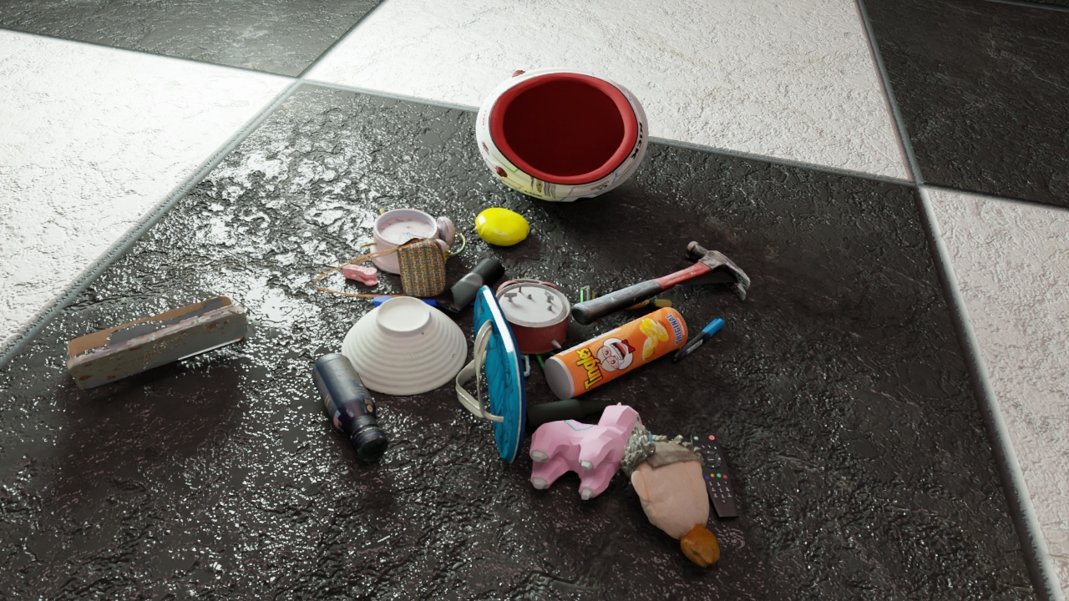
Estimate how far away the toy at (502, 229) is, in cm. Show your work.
Opposite edges: (475, 227), (529, 227)
Physical size across the line of sight: about 9.2 cm
Apparent size = 529 - 475 = 54 px
Focal length: about 770 px
Distance = focal length * physical size / apparent size = 770 * 9.2 / 54 = 131.2 cm
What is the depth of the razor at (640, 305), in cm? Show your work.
Opposite edges: (578, 293), (671, 306)
Physical size across the line of sight: about 14.7 cm
Apparent size = sqrt((671 - 578)^2 + (306 - 293)^2) = 94 px
Distance = focal length * physical size / apparent size = 770 * 14.7 / 94 = 120.4 cm
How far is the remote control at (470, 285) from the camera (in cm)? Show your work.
Opposite edges: (444, 309), (499, 261)
Physical size across the line of sight: about 11.4 cm
Apparent size = sqrt((499 - 444)^2 + (309 - 261)^2) = 73 px
Distance = focal length * physical size / apparent size = 770 * 11.4 / 73 = 120.2 cm
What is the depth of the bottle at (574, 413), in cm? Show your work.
Opposite edges: (526, 423), (613, 402)
Physical size across the line of sight: about 11.7 cm
Apparent size = sqrt((613 - 526)^2 + (423 - 402)^2) = 89 px
Distance = focal length * physical size / apparent size = 770 * 11.7 / 89 = 101.2 cm
